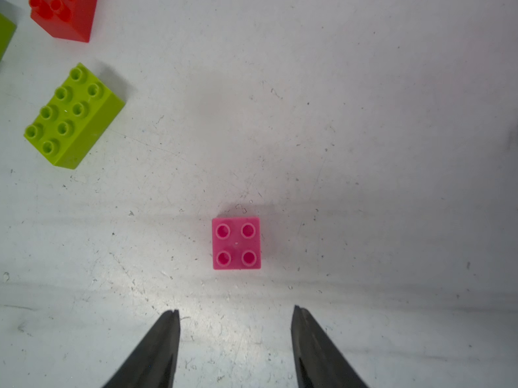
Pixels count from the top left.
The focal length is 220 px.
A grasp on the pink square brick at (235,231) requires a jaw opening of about 3.1 cm.
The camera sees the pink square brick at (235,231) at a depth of 14.6 cm.
